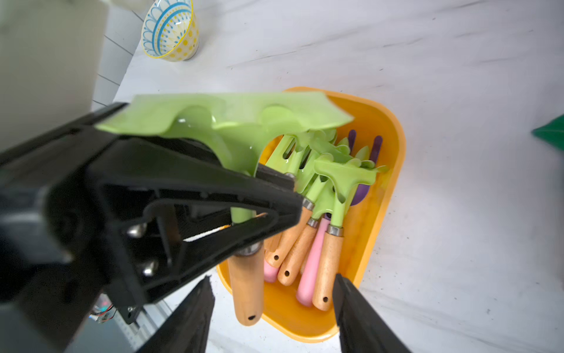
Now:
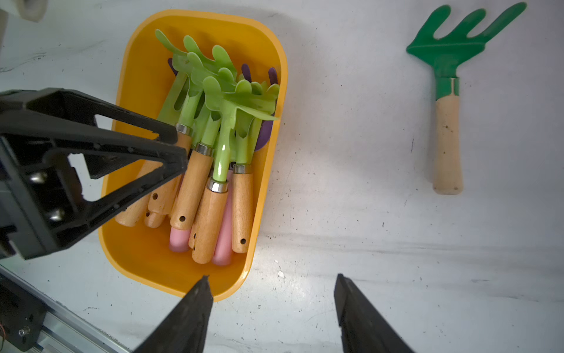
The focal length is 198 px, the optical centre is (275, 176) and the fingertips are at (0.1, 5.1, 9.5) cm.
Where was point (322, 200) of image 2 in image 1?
[414, 267]
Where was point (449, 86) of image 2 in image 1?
out of view
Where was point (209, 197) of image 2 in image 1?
[302, 244]
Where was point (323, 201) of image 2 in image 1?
[415, 268]
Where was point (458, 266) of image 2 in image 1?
out of view
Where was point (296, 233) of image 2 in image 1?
[381, 292]
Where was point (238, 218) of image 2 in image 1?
[324, 276]
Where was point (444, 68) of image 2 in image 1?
out of view
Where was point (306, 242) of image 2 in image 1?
[391, 305]
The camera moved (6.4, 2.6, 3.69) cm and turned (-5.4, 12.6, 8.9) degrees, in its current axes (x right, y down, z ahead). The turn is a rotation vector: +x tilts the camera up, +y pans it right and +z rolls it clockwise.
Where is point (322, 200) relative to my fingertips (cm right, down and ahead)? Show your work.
Same point in image 1: (414, 267)
Lens distortion: small
With the camera's turn undone = (414, 267) rotated by (5.4, -12.6, -8.9) degrees = (363, 220)
Parallax in x = 363 - 322 = 41 px
Pixels from centre = 363 - 275 = 88 px
Depth = (focal length * move right - pixels from centre * move ahead) / parallax = (198 * 6.4 - 88 * 3.69) / 41 = (1267.2 - 324.72) / 41 = 942.48 / 41 = 23.0 cm
Right of the camera ~ 5.5 cm
Down from the camera ~ 2.6 cm
Offset = (right, down, depth) - fingertips = (5.5, 2.6, 23.0) - (0.1, 5.1, 9.5) = (5.4, -2.5, 13.5) cm
Between the fingers? no
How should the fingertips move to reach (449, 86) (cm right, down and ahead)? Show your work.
Same point in image 1: out of view, so can't triangulate
Depth ~ 19.4 cm
Right of the camera ~ 17.1 cm
Down from the camera ~ -8.2 cm
Offset = (right, down, depth) - fingertips = (17.1, -8.2, 19.4) - (0.1, 5.1, 9.5) = (17.0, -13.3, 9.9) cm
Between the fingers? no
